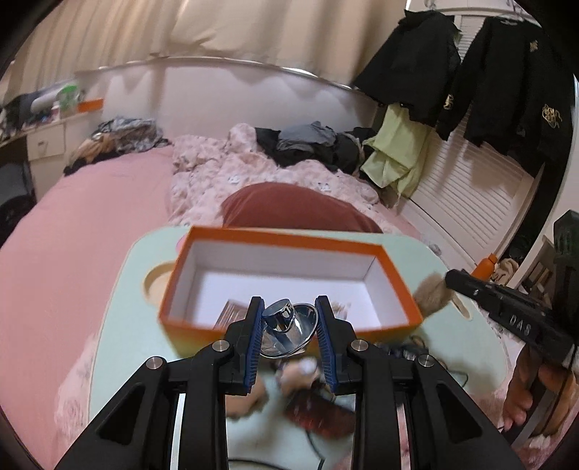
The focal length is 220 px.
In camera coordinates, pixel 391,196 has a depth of 112.4 cm.
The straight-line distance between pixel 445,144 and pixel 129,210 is 136.1 cm.
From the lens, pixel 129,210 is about 58.8 cm away.
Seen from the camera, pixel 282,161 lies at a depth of 102.4 cm.
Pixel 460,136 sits 71.4 cm from the camera.
